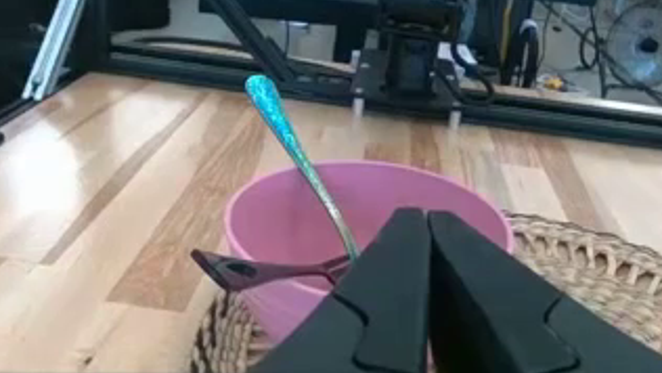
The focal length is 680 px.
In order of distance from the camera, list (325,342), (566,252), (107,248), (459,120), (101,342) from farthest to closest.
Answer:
(459,120) → (566,252) → (107,248) → (101,342) → (325,342)

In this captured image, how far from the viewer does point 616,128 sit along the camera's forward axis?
0.75 m

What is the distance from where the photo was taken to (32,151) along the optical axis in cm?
57.5

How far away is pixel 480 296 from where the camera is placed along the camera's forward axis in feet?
0.25

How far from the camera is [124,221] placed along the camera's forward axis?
486mm

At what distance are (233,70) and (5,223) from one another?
0.38 m

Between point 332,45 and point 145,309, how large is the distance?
854 millimetres

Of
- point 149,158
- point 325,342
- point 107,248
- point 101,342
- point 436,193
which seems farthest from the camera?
point 149,158

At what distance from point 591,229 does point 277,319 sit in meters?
0.33

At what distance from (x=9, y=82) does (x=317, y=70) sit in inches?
14.68

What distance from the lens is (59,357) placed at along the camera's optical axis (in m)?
0.36

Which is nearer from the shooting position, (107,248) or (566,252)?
(107,248)

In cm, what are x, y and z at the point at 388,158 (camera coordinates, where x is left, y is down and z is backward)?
(-5.5, -2.8, -63.9)

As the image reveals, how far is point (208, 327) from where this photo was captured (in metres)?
0.38

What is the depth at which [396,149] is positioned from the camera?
0.66 m

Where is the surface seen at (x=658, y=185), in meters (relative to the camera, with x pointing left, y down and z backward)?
(-0.320, -0.001, -0.648)

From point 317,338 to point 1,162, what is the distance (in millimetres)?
549

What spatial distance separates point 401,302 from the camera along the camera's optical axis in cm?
7.4

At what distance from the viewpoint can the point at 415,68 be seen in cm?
74.2

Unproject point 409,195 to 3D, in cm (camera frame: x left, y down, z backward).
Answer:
(-4.8, 0.5, -41.5)

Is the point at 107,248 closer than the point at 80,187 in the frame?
Yes

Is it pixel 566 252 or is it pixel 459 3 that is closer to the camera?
pixel 566 252

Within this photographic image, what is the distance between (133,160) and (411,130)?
0.29m
